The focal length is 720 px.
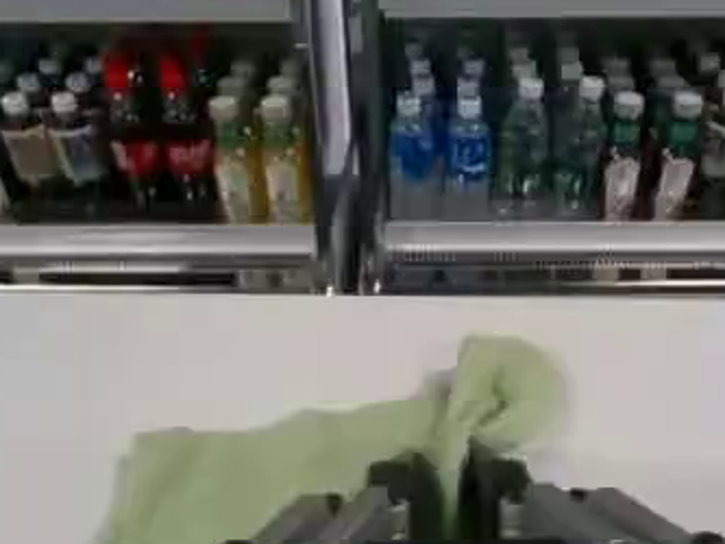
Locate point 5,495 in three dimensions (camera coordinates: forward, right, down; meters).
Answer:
(0.217, -0.104, 0.066)

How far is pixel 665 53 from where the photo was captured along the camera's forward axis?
1090mm

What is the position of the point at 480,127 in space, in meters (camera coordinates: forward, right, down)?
(1.002, 0.164, -0.198)

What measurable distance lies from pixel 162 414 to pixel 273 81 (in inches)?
34.92

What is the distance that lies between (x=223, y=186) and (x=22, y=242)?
0.930ft

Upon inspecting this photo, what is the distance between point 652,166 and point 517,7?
307 mm

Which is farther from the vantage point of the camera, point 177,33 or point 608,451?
point 177,33

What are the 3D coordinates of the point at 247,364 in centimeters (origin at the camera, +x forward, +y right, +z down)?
(25.8, -4.0, 3.3)

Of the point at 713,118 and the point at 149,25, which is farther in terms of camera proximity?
the point at 149,25

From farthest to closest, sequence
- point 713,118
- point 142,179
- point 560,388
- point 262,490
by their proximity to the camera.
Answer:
point 142,179, point 713,118, point 560,388, point 262,490

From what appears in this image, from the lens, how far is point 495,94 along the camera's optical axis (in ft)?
3.36

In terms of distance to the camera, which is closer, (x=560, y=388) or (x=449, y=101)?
(x=560, y=388)

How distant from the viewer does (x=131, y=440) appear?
0.23 m

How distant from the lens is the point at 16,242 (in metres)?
1.05

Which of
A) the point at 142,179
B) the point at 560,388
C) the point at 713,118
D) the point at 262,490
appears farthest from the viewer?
the point at 142,179

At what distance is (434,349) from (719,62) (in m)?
1.00

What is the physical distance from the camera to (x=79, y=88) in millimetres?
1081

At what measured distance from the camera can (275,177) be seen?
107.1 cm

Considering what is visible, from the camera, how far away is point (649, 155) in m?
1.01

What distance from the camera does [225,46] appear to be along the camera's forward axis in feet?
3.76

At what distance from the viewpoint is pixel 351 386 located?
0.811 feet

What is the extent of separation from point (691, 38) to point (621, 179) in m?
0.30

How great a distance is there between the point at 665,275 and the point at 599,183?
0.533 ft
